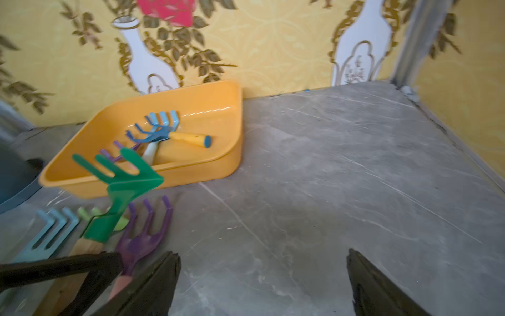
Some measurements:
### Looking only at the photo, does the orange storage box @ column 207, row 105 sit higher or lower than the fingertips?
higher

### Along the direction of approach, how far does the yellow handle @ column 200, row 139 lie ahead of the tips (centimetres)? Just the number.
28.9

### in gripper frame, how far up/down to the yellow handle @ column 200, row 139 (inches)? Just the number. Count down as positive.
1.8

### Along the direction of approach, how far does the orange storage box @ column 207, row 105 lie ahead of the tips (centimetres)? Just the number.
40.8

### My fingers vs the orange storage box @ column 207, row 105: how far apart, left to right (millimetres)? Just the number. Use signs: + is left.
129

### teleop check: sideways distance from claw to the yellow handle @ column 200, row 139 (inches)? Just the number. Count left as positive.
4.7

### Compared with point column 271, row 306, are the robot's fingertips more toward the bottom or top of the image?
top

